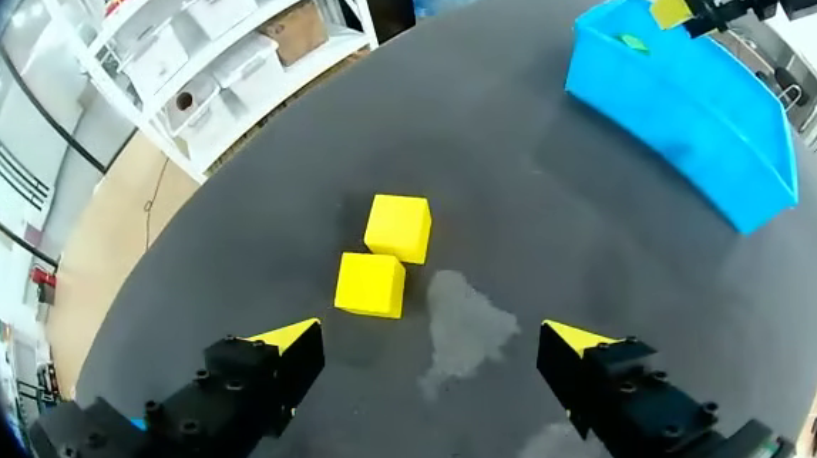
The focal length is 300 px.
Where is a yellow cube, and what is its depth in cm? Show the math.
Position in the image: (397, 229)
Endpoints: (394, 255), (402, 197)
Apparent size = sqrt((402 - 394)^2 + (255 - 197)^2) = 59 px
Real size: about 3.3 cm
Depth = focal length * real size / apparent size = 300 * 3.3 / 59 = 16.8 cm
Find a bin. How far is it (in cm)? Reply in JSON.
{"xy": [663, 81], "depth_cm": 14.6}
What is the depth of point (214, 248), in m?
0.203
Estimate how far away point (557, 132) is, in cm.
21.6
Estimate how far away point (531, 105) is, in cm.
23.0
